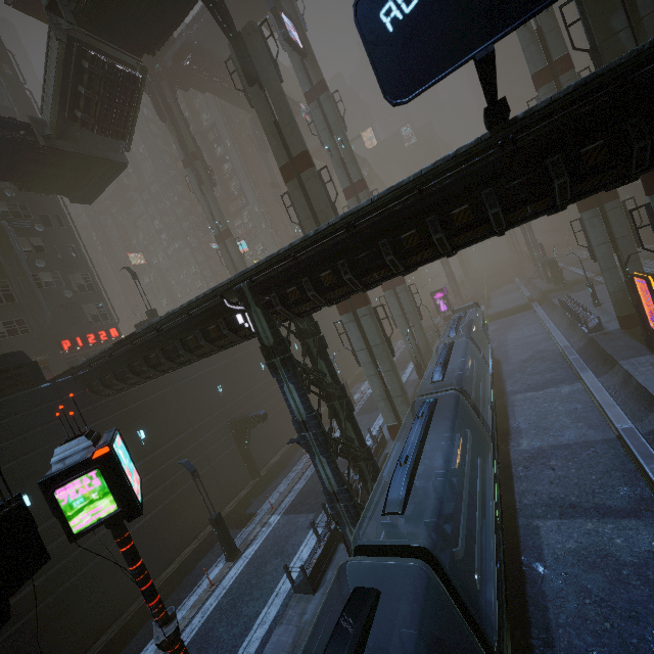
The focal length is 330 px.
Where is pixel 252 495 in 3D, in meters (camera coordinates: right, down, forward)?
(-5.13, 11.63, 22.62)

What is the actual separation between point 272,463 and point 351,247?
73.4 feet

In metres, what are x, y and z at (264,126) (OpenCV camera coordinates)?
(-3.92, -12.52, 20.39)

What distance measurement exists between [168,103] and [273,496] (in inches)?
1575

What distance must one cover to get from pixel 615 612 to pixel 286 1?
4214 cm

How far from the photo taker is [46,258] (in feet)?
88.4

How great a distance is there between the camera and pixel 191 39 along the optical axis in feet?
113

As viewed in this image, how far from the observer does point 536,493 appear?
14.5m

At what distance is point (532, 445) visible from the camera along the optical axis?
1761cm

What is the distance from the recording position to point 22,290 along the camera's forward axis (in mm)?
25812

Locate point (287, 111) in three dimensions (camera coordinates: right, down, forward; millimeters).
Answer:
(-2352, -12858, 19547)

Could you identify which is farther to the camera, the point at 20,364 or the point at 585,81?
the point at 20,364

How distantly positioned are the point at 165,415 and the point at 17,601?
9.75 metres

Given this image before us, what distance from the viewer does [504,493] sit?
15211mm

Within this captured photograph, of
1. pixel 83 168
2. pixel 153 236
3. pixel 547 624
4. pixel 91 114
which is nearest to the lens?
pixel 547 624

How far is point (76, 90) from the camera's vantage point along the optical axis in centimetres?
1945

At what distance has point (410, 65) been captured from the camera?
5.64 m

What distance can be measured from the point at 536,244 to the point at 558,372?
35.9 m

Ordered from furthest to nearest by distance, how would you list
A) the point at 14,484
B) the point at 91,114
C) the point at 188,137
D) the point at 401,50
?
the point at 188,137, the point at 91,114, the point at 14,484, the point at 401,50

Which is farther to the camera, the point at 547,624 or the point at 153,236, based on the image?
the point at 153,236

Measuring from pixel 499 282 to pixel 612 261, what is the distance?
59612 mm

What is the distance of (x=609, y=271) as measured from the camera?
23188 millimetres

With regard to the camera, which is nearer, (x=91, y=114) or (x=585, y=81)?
(x=585, y=81)
